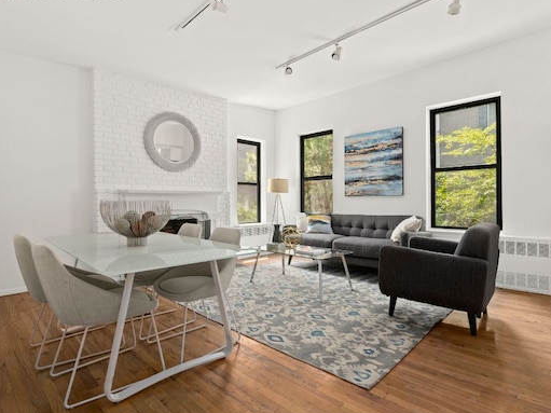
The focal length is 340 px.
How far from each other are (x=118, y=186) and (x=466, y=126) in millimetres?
4749

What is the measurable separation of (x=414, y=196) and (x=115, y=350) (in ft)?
13.6

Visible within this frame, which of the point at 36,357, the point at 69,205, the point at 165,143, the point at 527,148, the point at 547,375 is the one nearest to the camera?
the point at 547,375

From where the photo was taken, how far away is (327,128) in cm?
597

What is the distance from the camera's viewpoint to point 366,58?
14.1 ft

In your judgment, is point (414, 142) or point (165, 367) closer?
point (165, 367)

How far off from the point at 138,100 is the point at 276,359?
4190 mm

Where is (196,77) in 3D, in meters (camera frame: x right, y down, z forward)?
(-1.11, -1.85, 4.92)

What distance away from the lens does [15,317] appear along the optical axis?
326cm

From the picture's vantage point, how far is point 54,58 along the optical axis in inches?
167

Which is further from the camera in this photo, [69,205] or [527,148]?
[69,205]

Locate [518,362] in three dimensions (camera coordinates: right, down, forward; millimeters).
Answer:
(1541, 990, 2128)

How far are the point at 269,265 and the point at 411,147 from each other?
2.69 meters

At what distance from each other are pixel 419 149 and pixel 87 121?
451cm

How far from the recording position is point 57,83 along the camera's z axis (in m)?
4.39

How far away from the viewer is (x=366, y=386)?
1.90 metres

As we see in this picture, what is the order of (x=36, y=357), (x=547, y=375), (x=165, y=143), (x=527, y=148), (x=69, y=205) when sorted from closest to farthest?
(x=547, y=375) < (x=36, y=357) < (x=527, y=148) < (x=69, y=205) < (x=165, y=143)

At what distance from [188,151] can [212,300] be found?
2702 mm

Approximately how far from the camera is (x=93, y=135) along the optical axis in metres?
4.62

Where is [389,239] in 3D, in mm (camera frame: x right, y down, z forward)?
(1531, 442, 4518)

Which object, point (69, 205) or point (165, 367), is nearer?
point (165, 367)

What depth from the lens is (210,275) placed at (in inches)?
105

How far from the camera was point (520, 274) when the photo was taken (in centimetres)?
372
